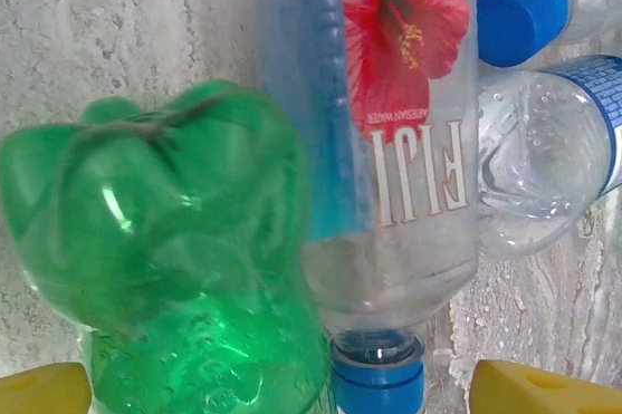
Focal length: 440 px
**Question:** If the image is given a quarter turn clockwise, would the green bottle at x=203, y=368 end up below or above the blue cap at x=524, y=9? Answer in JSON.
**Answer:** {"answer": "above"}

**Question:** If the wrist turned the camera away from the blue label at x=595, y=74, would it be turning left or right? Answer in JSON.
**Answer:** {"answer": "left"}

**Question:** If I crop the image to keep only what lies right of the gripper, will the blue cap at x=524, y=9 still be in the crop? Answer in JSON.
**Answer:** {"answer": "yes"}

**Question:** Sweeping a vertical line from the image's left edge toward its right, would it reach the blue label at x=595, y=74 before the green bottle at x=203, y=368? Answer in JSON.
**Answer:** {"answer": "no"}

**Question:** Which of the green bottle at x=203, y=368 or the blue label at x=595, y=74 would a ball rolled straight from the camera at constant speed hit first, if aimed at each in turn? Answer in JSON.
**Answer:** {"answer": "the green bottle"}

**Question:** Scanning the photo from top to bottom, do you reach the blue label at x=595, y=74 after the green bottle at x=203, y=368? Answer in JSON.
**Answer:** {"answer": "no"}

